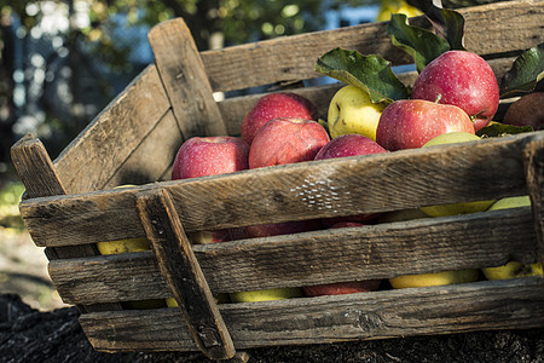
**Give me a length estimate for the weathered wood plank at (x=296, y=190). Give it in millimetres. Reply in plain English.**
Maybe 416 mm.

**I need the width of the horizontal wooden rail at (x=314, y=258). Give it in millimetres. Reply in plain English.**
Approximately 44 mm.

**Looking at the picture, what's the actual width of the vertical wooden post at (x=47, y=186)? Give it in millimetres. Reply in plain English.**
Somewhere near 36 mm.

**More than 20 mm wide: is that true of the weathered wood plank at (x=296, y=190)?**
yes

